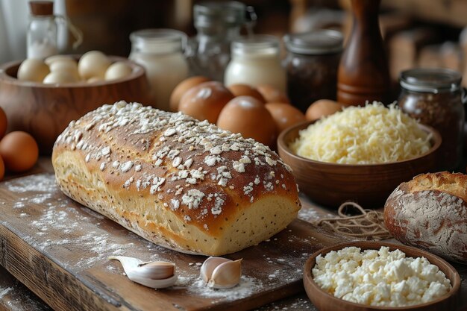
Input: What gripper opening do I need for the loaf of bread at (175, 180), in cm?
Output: 10.8 cm
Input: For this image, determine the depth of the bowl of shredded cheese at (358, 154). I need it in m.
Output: 0.959 m
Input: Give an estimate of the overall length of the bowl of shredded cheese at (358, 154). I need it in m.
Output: 0.144 m
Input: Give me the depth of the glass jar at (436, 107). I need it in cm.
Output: 104.0 cm
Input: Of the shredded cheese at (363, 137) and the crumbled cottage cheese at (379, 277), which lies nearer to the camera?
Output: the crumbled cottage cheese
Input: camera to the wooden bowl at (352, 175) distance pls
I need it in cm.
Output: 94.4 cm
